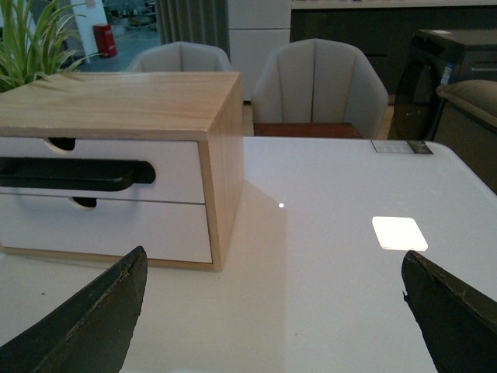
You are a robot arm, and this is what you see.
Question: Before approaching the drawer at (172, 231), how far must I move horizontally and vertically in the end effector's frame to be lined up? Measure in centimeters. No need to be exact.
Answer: 11 centimeters left, then 18 centimeters down

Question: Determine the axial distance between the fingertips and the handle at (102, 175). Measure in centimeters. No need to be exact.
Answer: 22 centimeters

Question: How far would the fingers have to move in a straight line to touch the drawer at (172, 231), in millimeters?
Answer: 320 millimeters

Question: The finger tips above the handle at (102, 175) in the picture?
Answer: no

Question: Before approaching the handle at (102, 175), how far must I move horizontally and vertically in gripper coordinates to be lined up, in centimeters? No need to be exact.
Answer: 17 centimeters left, then 9 centimeters down

